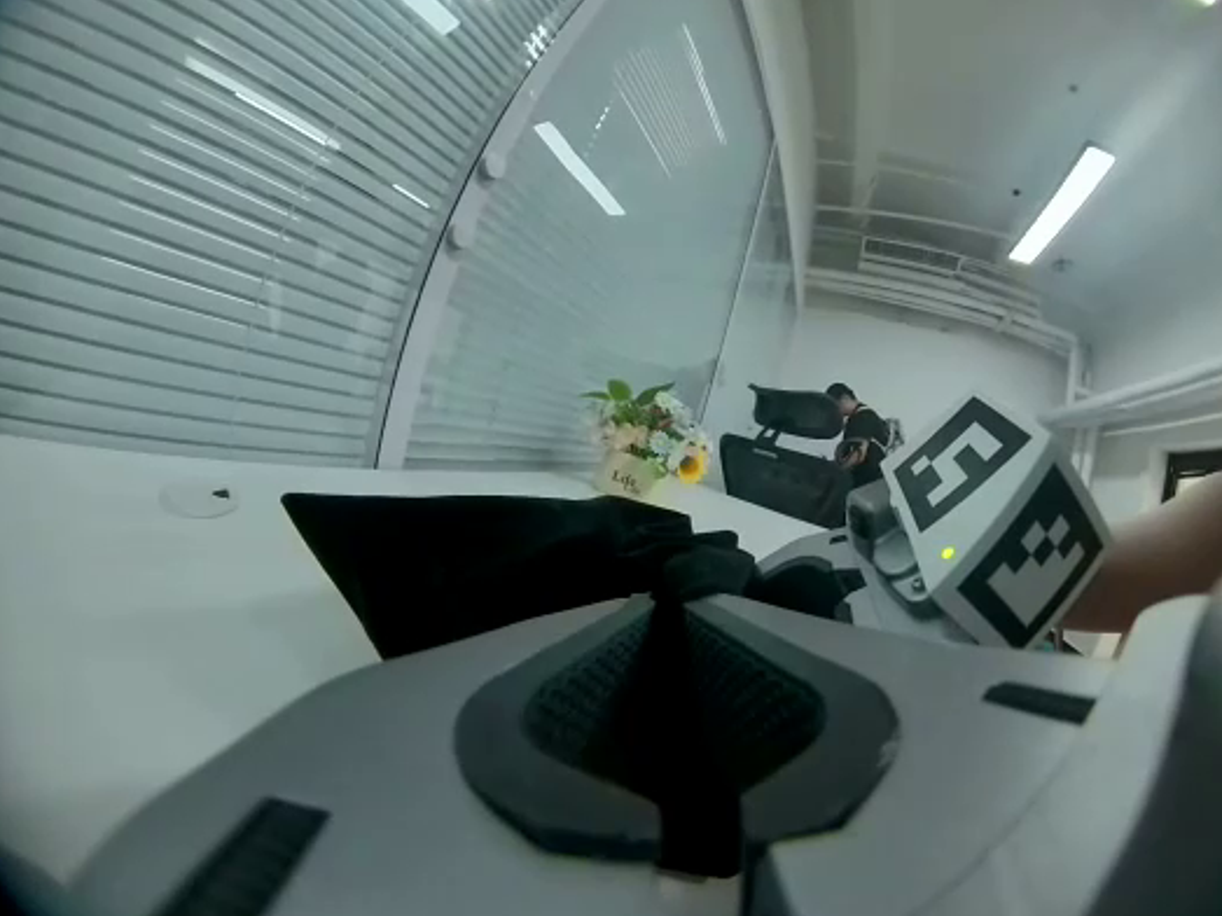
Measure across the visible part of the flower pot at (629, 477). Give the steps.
Physical size ≈ 10.6 cm
Edges: (599, 467), (659, 487)
Apparent size = √((659 - 599)² + (487 - 467)²) = 63 px
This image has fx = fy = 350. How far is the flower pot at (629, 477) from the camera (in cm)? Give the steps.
Distance = focal length × physical size / apparent size = 350 × 10.6 / 63 = 58.9 cm
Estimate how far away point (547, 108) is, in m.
0.403
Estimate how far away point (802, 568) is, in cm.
17.9
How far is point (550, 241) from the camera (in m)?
0.498
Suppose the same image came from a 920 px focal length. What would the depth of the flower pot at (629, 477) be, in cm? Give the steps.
Distance = focal length × physical size / apparent size = 920 × 10.6 / 63 = 154.8 cm
